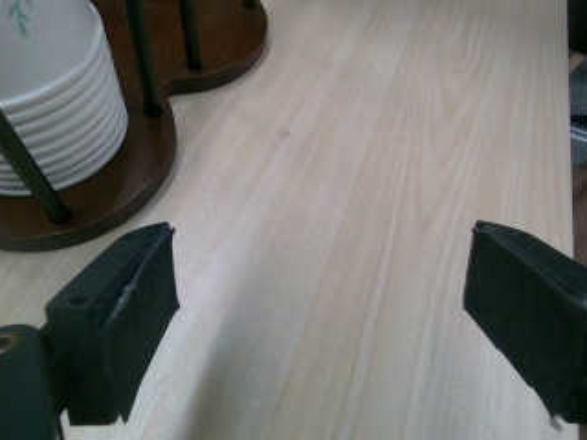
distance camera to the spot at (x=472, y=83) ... 24.5 cm.
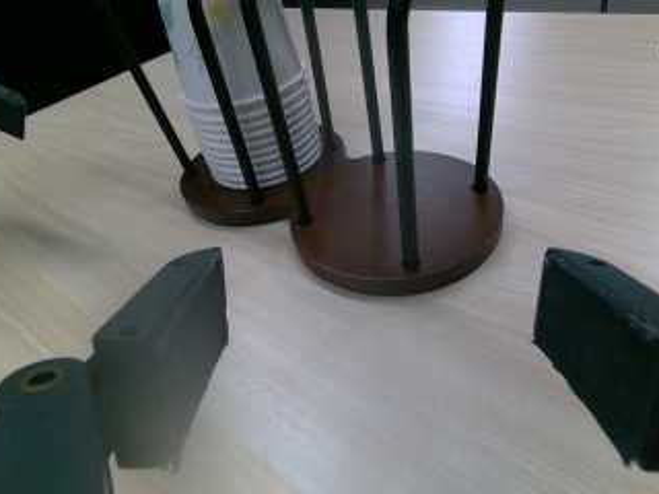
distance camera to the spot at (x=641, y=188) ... 22.1 cm.
